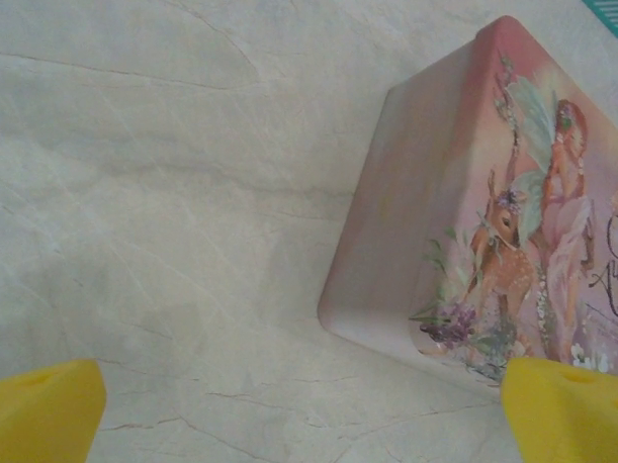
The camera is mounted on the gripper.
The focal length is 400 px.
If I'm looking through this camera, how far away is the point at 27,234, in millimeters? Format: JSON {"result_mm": 157}
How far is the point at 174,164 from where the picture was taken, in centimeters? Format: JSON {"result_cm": 19.2}
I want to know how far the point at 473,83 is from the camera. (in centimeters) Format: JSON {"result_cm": 19.3}
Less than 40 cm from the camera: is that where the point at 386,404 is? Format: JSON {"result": true}
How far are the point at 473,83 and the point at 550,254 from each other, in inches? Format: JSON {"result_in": 3.6}
